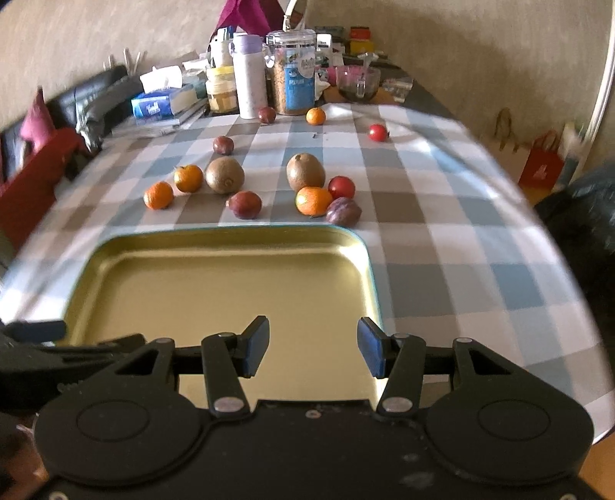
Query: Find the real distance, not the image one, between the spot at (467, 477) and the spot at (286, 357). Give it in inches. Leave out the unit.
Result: 7.9
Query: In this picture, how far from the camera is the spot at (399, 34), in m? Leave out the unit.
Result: 1.226
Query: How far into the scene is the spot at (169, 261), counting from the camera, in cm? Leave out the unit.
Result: 28.9
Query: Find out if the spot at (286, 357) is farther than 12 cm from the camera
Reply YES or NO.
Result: YES
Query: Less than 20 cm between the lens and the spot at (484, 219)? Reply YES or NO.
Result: NO
